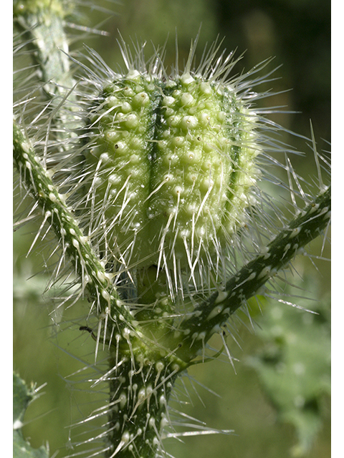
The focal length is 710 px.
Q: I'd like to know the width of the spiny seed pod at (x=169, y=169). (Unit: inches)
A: 0.7 inches.
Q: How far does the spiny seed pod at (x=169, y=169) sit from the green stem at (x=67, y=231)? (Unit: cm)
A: 1.2 centimeters.
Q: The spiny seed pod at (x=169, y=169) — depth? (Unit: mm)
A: 72 millimeters.
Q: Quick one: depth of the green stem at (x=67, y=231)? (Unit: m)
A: 0.072 meters.
